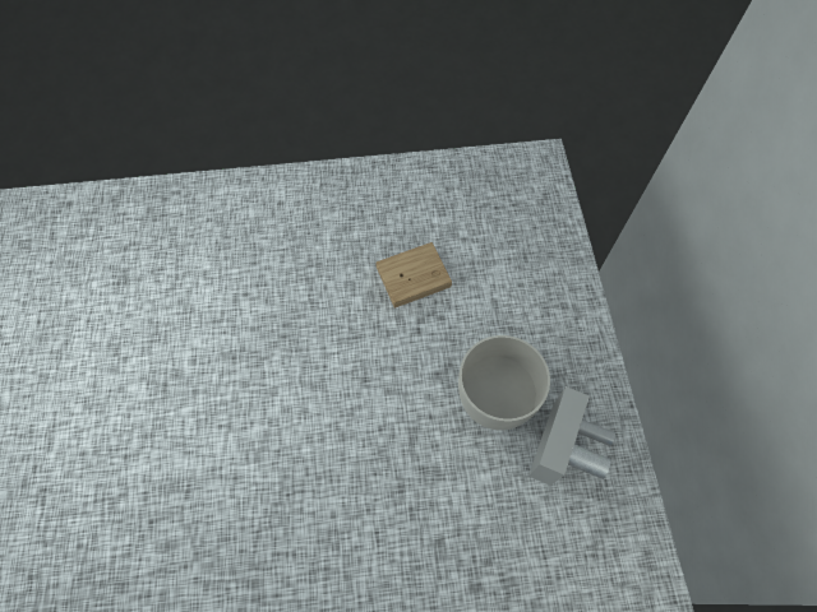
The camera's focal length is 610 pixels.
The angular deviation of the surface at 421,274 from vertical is 90 degrees.
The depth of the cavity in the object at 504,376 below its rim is 6.2 cm.
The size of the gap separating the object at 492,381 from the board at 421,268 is 12.2 cm.
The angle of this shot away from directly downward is 26 degrees.
